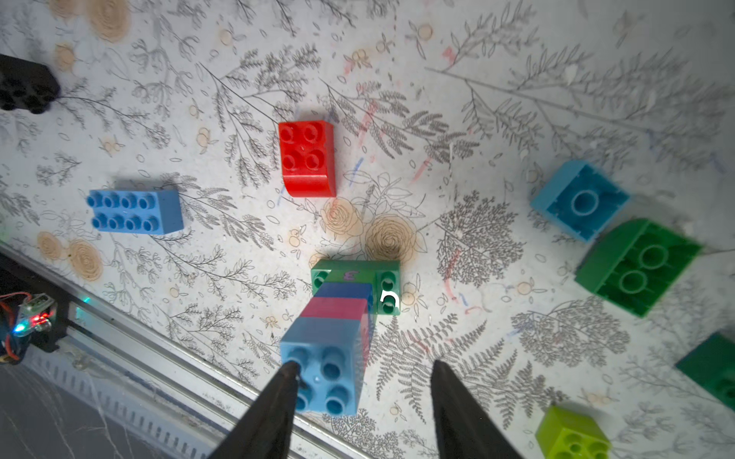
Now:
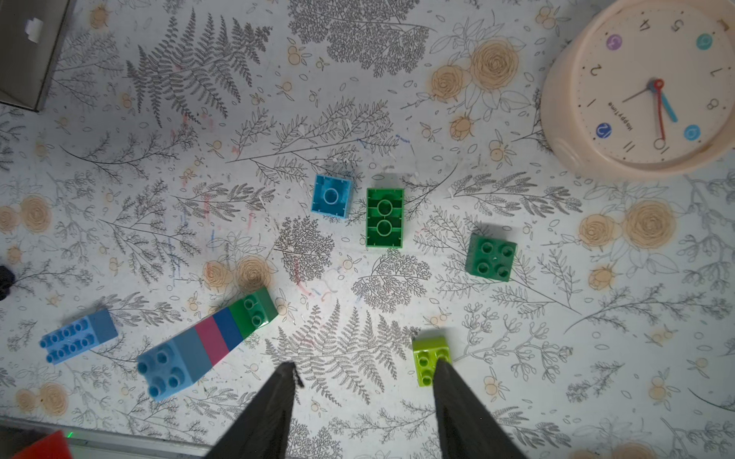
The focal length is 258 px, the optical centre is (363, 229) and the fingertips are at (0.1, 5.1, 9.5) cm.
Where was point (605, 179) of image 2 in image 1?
out of view
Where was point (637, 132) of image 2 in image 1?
out of view
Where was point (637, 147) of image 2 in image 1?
out of view
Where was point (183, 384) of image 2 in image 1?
[347, 406]
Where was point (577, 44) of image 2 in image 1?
out of view
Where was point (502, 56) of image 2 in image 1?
out of view
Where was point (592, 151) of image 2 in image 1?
out of view
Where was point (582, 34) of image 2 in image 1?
out of view
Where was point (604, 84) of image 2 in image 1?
out of view
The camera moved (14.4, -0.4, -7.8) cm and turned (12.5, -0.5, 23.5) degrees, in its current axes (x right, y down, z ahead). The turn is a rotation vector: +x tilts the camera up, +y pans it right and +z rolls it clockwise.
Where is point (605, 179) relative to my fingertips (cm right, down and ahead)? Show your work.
In image 1: out of view, so can't triangulate
Estimated depth ~ 20.5 cm
Right of the camera ~ 19.2 cm
Down from the camera ~ -3.7 cm
From the fingertips = (right, down, depth) - fingertips = (19.2, -3.7, 20.5) - (0.1, 5.1, 9.5) = (19.1, -8.8, 11.0) cm
Between the fingers? no
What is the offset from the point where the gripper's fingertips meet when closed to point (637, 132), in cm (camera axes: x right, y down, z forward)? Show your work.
In image 1: out of view, so can't triangulate
Estimated depth ~ 18.9 cm
Right of the camera ~ 20.1 cm
Down from the camera ~ -6.7 cm
From the fingertips = (right, down, depth) - fingertips = (20.1, -6.7, 18.9) - (0.1, 5.1, 9.5) = (20.0, -11.8, 9.4) cm
Between the fingers? no
